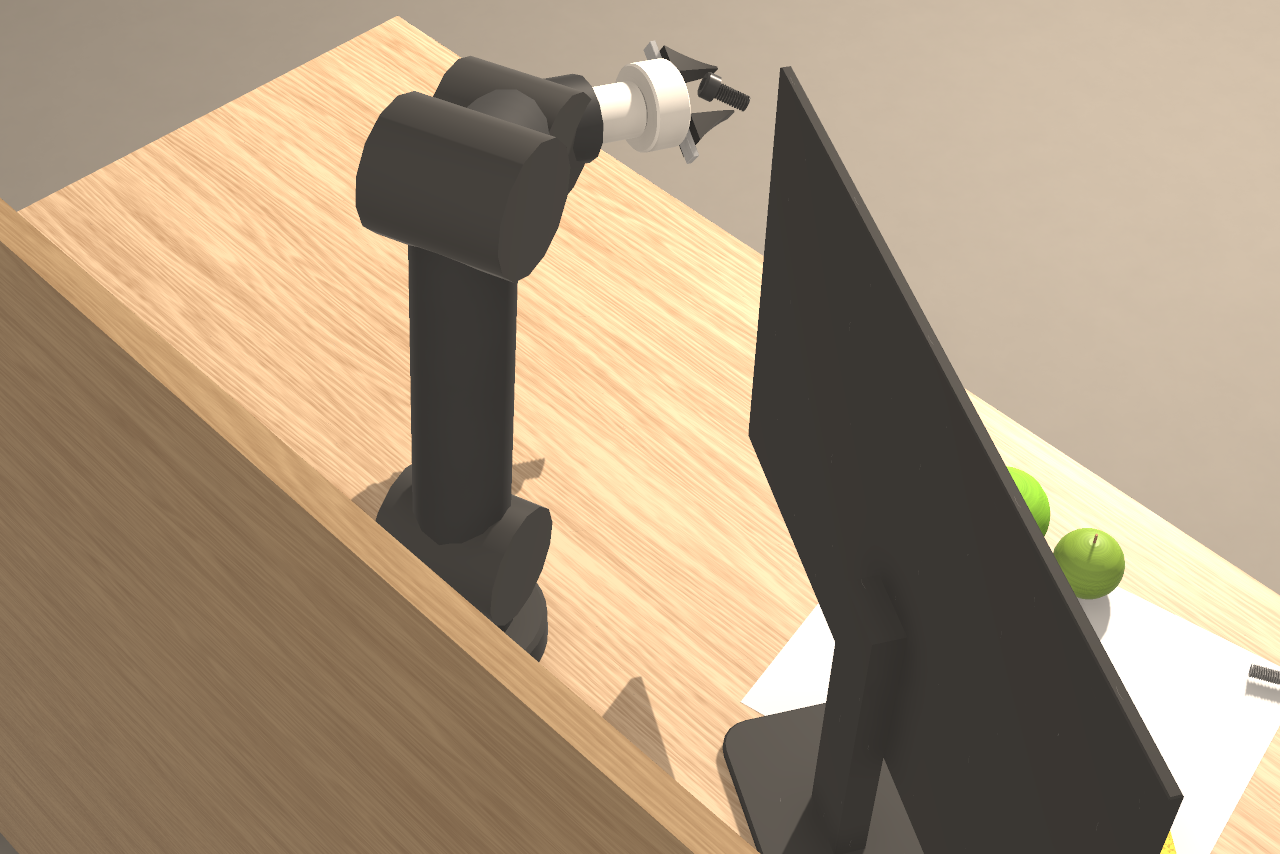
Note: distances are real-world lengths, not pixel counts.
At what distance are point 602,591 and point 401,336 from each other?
372 mm

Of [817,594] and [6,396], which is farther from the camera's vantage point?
[817,594]

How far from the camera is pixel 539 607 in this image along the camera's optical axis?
5.184 feet

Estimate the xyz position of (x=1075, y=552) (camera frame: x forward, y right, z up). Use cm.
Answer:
(160.8, 37.0, -10.7)

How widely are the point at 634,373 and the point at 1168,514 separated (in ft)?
3.560

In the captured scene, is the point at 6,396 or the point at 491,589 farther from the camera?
the point at 491,589

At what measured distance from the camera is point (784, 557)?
1.667m

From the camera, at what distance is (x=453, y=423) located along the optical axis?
137.6 cm

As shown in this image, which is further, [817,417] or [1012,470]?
[1012,470]

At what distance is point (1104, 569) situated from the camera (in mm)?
1601

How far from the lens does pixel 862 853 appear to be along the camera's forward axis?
1454 millimetres

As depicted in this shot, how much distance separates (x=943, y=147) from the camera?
3.145 m

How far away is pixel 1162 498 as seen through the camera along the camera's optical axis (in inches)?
103.21

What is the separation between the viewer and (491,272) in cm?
126.3

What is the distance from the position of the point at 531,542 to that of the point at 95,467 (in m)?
0.427

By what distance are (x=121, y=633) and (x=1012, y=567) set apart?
2.064ft

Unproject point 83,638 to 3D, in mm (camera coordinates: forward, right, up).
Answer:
(1408, -414, -158)
